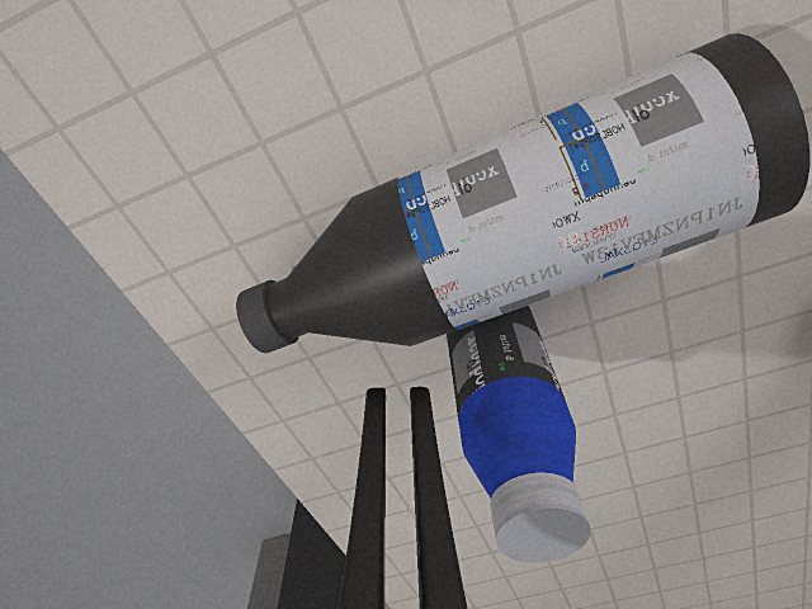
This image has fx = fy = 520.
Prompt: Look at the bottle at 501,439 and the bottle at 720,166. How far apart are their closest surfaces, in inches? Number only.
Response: 0.2

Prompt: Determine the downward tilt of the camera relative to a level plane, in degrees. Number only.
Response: 56

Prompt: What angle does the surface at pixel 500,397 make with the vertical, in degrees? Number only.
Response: 0

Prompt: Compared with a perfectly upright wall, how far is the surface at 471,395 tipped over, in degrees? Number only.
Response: 1

